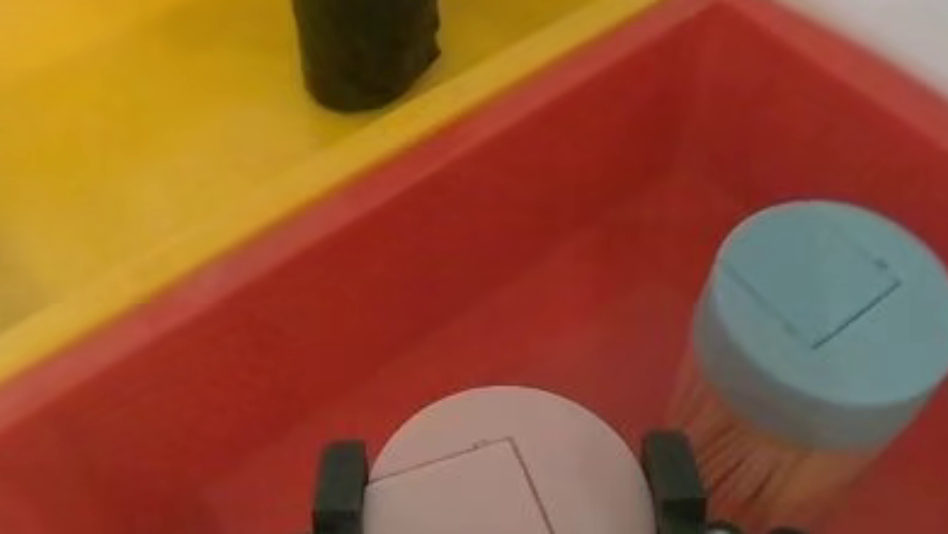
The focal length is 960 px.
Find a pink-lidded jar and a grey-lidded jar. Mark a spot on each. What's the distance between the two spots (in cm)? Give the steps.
Pink-lidded jar: pixel (498, 532), depth ≈ 15.3 cm
Grey-lidded jar: pixel (825, 314), depth ≈ 17.0 cm
Difference in the image plane ≈ 6.8 cm
Depth difference = 17.0 - 15.3 = 1.7 cm
Total distance = sqrt(difference in the image plane^2 + depth difference^2) = sqrt(6.8^2 + 1.7^2) = 7.0 cm
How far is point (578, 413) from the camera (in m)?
0.163
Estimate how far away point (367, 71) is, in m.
0.300
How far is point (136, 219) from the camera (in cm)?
28.9
